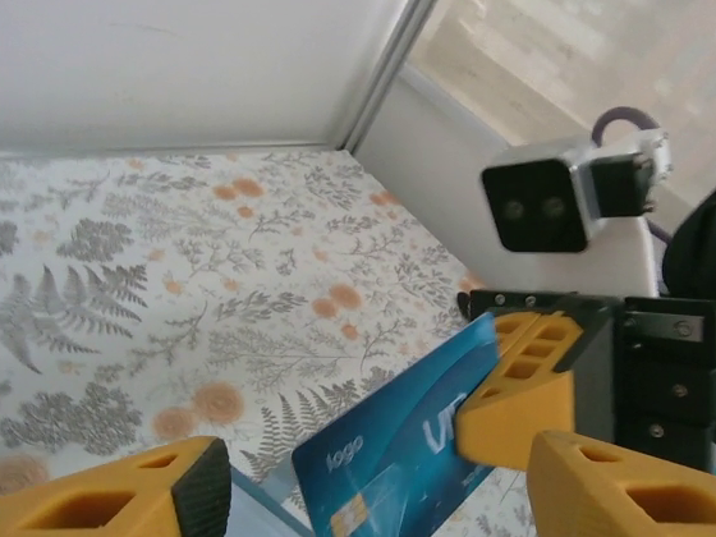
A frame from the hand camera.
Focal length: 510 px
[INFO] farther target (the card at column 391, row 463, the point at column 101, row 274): the point at column 101, row 274
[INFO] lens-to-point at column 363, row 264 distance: 25.8 inches
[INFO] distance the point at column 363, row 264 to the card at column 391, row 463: 20.6 inches
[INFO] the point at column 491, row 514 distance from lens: 18.0 inches
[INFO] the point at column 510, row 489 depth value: 19.2 inches
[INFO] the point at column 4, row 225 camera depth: 17.6 inches
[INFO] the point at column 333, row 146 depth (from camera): 35.8 inches
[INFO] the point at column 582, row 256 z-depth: 8.3 inches
